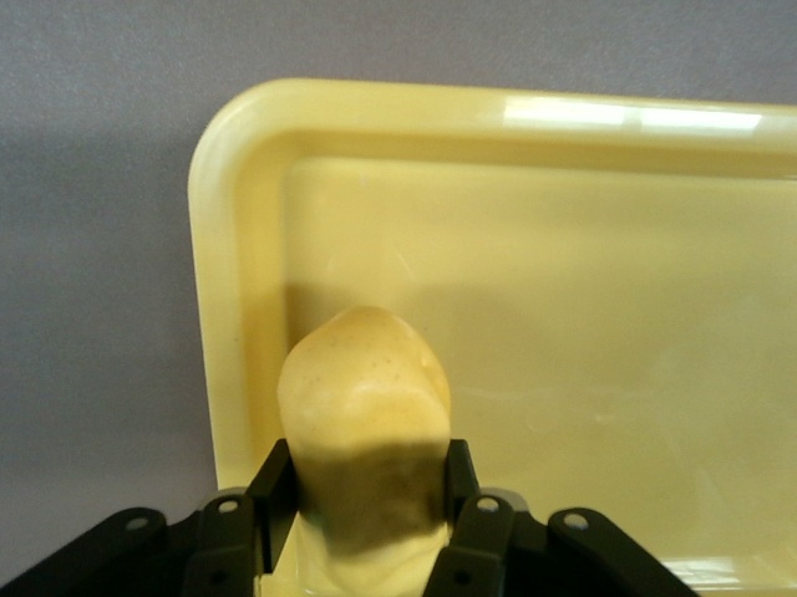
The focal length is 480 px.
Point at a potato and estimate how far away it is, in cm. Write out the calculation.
Pixel: (364, 397)
Edges: (292, 452), (446, 452)
Apparent span = 446 - 292 = 154 px
Actual span ≈ 4.5 cm
Distance = focal length * actual span / apparent span = 480 * 4.5 / 154 = 14.0 cm
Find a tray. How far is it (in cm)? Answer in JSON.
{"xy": [585, 249], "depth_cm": 19.6}
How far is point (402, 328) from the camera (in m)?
0.15
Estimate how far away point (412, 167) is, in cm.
18.4
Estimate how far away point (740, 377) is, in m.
0.22
